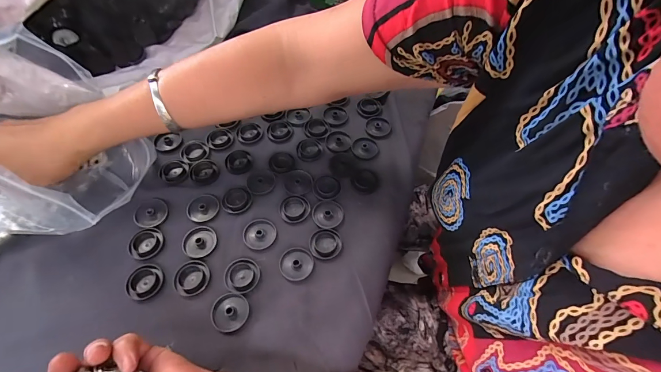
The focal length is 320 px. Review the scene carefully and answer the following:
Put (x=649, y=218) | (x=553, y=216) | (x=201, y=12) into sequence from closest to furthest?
(x=649, y=218) → (x=553, y=216) → (x=201, y=12)

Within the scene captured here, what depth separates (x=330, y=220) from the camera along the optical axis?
1.141ft

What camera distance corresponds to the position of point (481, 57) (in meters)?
0.215

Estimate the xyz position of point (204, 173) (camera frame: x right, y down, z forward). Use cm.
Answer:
(-14.9, -1.5, 38.2)

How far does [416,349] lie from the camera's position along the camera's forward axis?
0.347m

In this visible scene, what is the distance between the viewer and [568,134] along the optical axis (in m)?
0.180

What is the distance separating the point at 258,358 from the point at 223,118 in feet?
0.722

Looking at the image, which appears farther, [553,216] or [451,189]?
[451,189]

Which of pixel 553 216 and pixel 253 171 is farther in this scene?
pixel 253 171

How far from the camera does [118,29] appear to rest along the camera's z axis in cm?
47.2

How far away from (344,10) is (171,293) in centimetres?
29.4

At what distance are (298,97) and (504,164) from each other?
182 mm

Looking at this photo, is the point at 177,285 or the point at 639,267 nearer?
the point at 639,267

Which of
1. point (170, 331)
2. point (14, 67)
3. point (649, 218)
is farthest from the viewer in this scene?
point (14, 67)

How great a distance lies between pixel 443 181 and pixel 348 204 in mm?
104

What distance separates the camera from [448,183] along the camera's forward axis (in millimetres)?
305

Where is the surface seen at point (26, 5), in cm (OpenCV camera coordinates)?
(-30.8, -18.3, 32.7)

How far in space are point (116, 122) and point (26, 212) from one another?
13.1 cm

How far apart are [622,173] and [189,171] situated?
374mm

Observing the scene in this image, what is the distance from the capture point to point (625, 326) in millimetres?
157

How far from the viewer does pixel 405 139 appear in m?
0.411

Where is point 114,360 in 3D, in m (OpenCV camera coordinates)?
(-0.152, 0.123, 0.228)

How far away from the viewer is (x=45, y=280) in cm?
30.8
